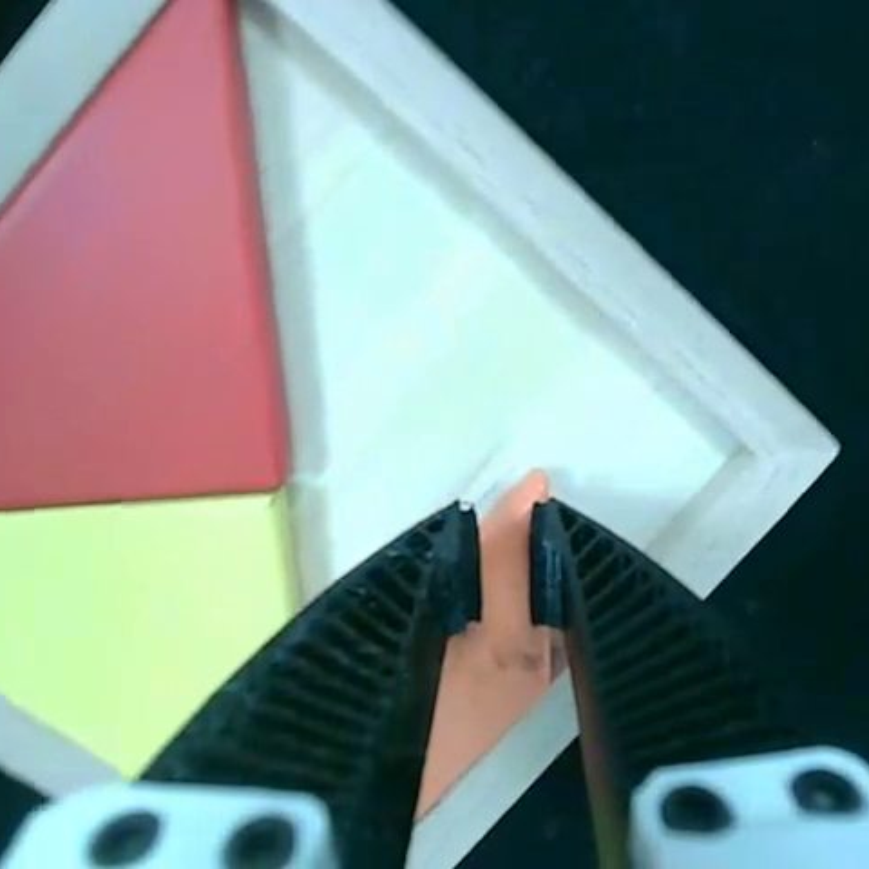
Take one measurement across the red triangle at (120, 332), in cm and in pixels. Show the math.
Actual span ≈ 5.6 cm
Opposite edges: (103, 84), (133, 499)
Span in the image = √((133 - 103)² + (499 - 84)²) = 416 px
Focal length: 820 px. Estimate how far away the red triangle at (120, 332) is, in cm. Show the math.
Depth = focal length × actual span / span in the image = 820 × 5.6 / 416 = 11.0 cm
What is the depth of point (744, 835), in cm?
7.2
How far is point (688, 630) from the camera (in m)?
0.100
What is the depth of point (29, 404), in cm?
11.3
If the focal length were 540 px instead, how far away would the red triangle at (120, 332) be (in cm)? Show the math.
Depth = focal length × actual span / span in the image = 540 × 5.6 / 416 = 7.3 cm
